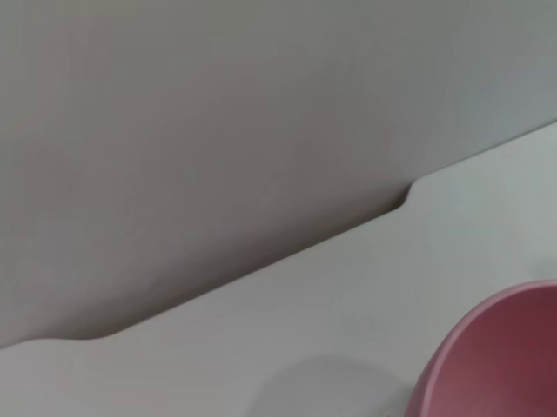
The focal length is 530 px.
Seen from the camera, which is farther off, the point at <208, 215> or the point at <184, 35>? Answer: the point at <208, 215>
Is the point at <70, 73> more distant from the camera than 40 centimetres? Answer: nope
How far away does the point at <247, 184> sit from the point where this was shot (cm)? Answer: approx. 40.1 centimetres
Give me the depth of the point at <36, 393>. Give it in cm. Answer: approx. 34.5 centimetres
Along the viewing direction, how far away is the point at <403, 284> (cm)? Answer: approx. 45.8 centimetres
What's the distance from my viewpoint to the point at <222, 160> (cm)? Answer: approx. 36.5 centimetres
